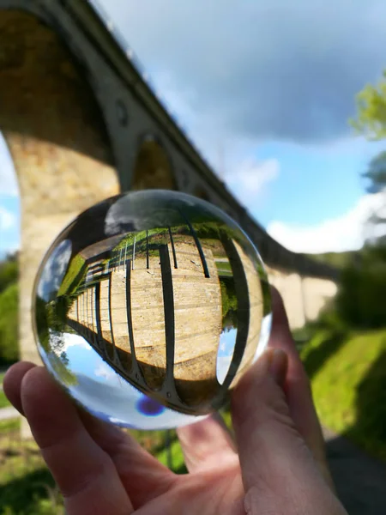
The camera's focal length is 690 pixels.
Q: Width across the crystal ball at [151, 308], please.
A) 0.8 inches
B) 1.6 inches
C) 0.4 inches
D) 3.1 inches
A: D)
